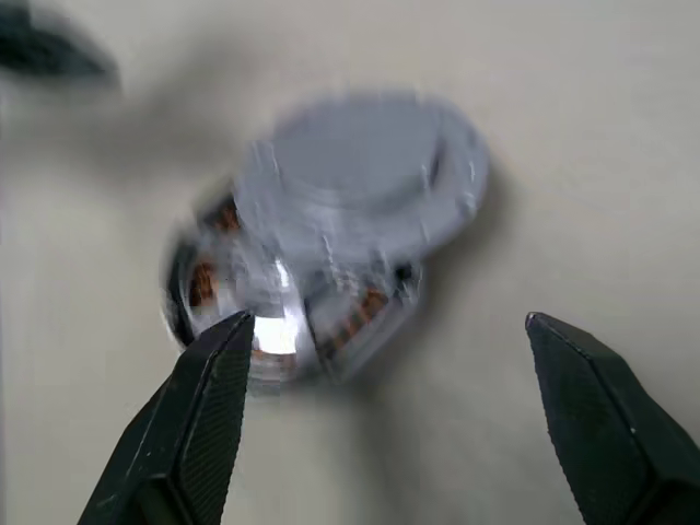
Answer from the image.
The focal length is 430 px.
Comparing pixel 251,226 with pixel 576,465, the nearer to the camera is pixel 576,465.
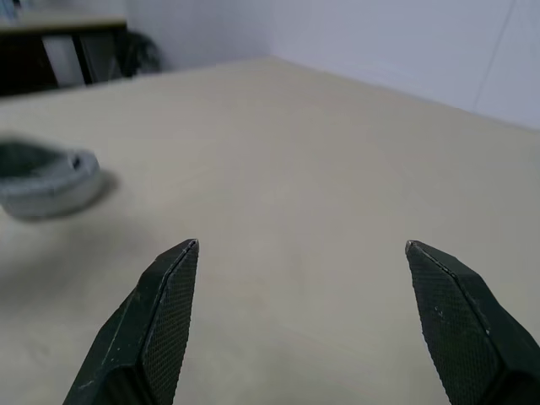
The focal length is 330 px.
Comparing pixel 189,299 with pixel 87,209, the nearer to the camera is pixel 189,299.
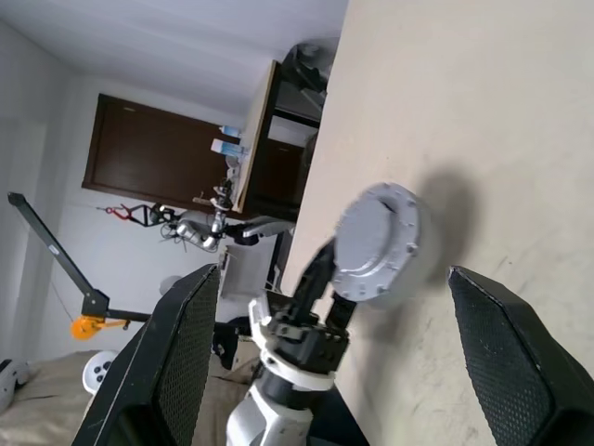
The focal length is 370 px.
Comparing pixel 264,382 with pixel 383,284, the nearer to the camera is pixel 383,284.
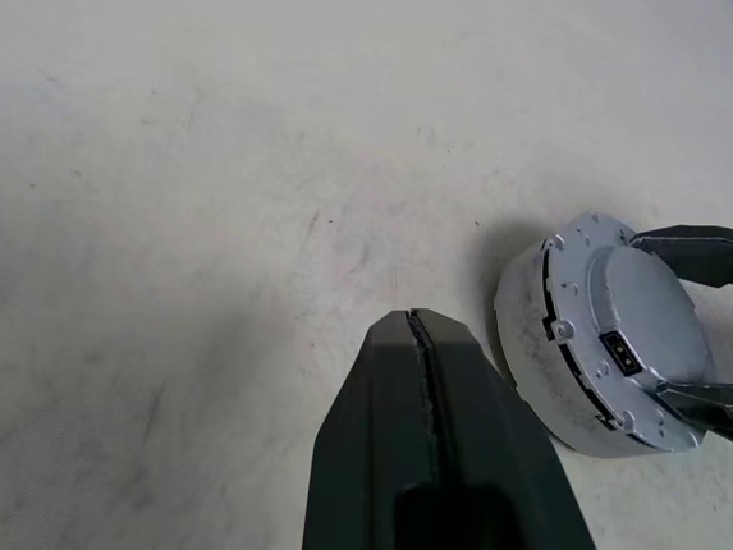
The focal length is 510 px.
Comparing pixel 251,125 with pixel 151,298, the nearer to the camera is pixel 151,298.
